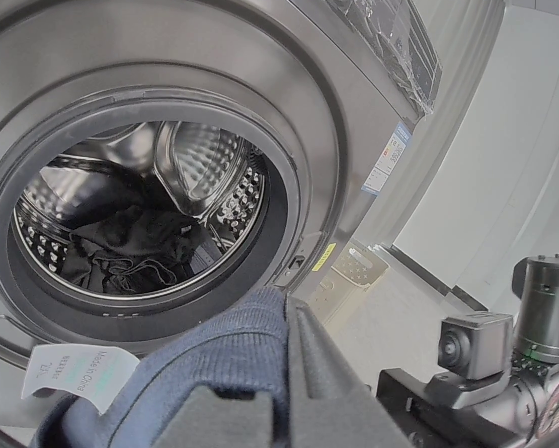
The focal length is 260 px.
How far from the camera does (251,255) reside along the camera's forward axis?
376 mm

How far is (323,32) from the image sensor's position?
0.573 ft

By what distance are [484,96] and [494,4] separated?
2.850ft

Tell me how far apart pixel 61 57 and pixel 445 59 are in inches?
76.14

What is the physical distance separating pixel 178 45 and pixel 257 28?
59mm

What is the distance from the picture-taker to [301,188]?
295 mm

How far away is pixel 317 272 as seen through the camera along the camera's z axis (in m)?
0.433

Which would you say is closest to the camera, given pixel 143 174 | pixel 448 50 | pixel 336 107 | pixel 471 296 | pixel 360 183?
pixel 336 107

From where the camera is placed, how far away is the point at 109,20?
4.07 inches

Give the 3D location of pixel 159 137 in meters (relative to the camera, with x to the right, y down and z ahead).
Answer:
(-0.217, -0.148, 0.424)

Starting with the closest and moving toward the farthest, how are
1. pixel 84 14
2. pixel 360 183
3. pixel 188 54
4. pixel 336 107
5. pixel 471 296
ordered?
pixel 84 14
pixel 188 54
pixel 336 107
pixel 360 183
pixel 471 296

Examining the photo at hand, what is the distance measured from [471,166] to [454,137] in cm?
31.6

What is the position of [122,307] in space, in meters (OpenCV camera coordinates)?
(-0.212, 0.123, 0.330)

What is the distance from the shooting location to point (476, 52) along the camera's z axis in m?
1.522

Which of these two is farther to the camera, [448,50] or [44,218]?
[448,50]

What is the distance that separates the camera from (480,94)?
1.879 metres

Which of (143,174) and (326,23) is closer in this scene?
(326,23)

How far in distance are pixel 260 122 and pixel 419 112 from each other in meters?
0.271

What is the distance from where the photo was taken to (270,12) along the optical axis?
0.475 feet

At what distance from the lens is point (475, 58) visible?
1.565 m

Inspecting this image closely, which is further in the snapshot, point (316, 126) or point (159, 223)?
point (159, 223)

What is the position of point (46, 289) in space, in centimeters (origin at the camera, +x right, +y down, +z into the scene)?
(-26.0, 8.9, 23.9)

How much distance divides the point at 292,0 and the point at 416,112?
273 millimetres
